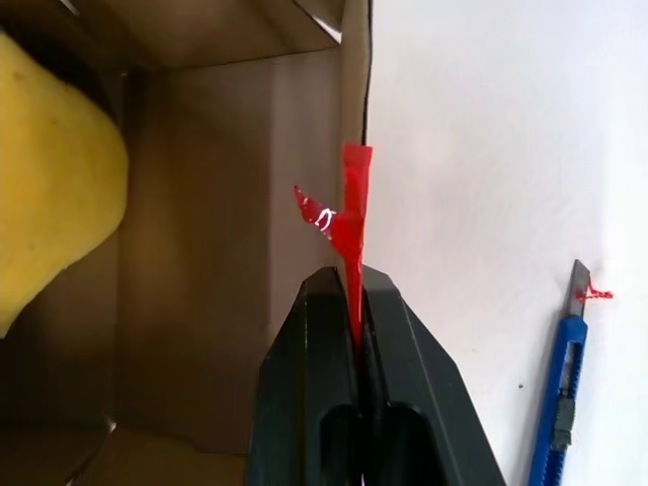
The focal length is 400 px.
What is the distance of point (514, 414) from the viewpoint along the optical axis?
18.7 cm

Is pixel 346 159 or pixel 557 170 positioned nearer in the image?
pixel 346 159

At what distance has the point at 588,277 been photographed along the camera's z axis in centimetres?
19.3

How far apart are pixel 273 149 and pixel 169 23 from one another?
2.14 inches

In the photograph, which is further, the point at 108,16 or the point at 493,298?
the point at 493,298

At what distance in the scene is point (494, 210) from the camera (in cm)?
18.8

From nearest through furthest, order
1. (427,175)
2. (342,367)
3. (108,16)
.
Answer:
(342,367) → (108,16) → (427,175)

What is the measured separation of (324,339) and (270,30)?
11.8 cm

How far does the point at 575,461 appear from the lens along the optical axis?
0.620 ft

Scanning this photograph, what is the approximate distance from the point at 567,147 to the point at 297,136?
137mm

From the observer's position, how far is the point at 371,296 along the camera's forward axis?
0.236ft

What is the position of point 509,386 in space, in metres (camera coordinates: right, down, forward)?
(0.093, 0.070, 0.187)

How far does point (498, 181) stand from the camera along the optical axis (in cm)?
18.9

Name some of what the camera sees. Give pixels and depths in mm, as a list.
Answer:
- blue cutter (563,401): 181 mm

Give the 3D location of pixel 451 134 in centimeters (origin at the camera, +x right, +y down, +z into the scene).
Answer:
(6.4, -4.9, 18.6)

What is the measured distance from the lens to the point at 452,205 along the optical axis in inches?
7.30

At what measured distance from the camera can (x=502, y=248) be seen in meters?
0.188

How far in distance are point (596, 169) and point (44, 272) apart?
239 mm
